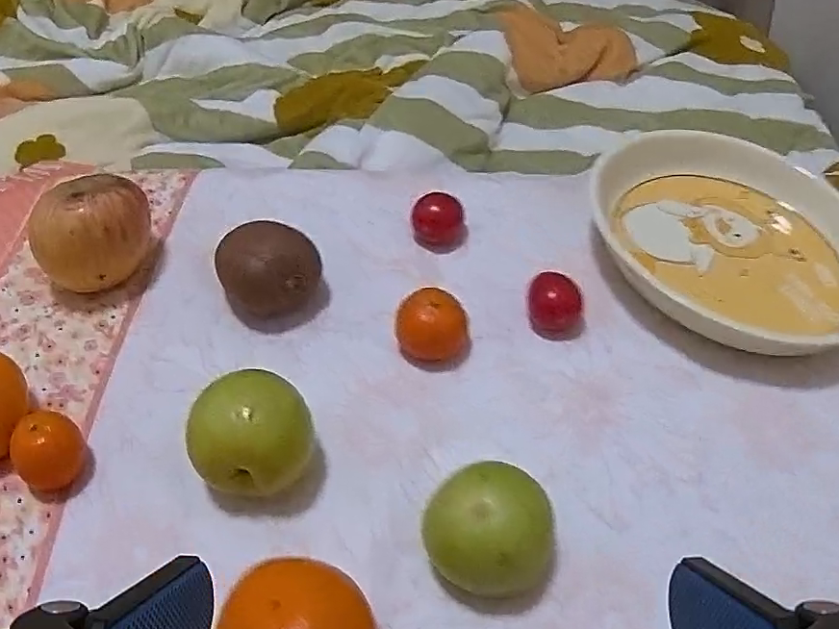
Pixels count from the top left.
**Question:** Turn this photo 90° to the right: does the brown kiwi end up above or below the tan pear?
**Answer:** Below

**Question:** Would shoving the tan pear leftward bring it closer to the middle of the picture?
**Answer:** No

**Question:** Moving the pink-and-white cloth near 665,428 away from the photo's centre by pulling: which side is the puller on, right or left?
**Answer:** Right

